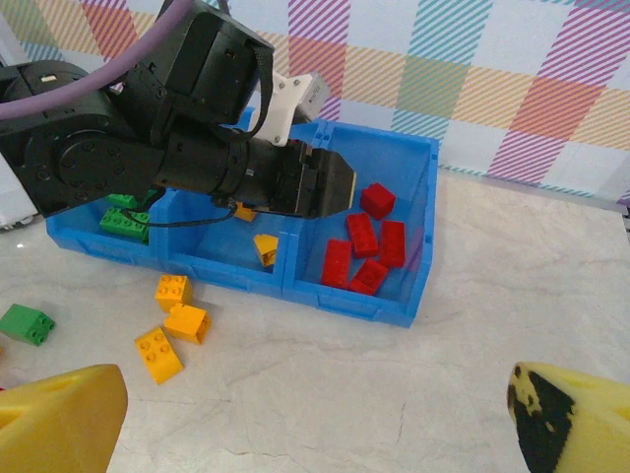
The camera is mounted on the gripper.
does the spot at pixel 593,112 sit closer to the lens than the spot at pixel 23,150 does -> no
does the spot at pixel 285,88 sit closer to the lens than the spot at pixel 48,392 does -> no
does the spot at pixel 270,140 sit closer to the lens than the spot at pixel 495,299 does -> yes
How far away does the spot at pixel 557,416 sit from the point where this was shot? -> 7.6 centimetres
